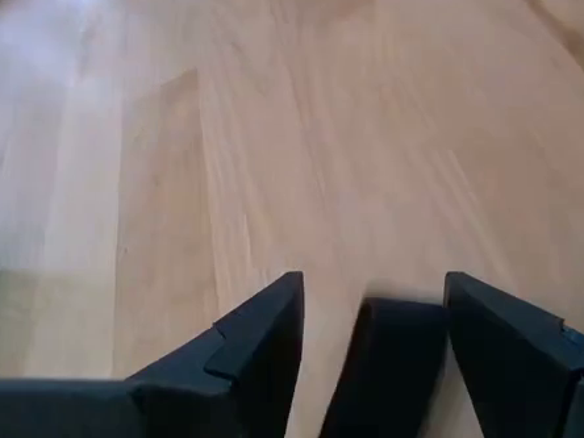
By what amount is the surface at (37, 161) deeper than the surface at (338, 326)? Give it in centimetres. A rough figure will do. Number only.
13
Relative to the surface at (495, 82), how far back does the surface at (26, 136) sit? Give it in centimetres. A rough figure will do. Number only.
14
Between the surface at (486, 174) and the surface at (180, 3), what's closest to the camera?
surface at (486, 174)
